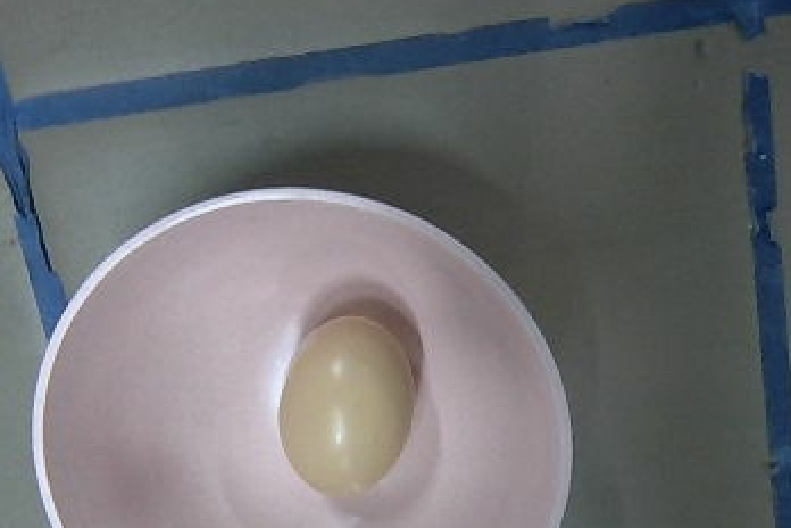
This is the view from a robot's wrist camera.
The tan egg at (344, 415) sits 31.3 cm from the camera.
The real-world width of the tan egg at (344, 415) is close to 3.9 cm.
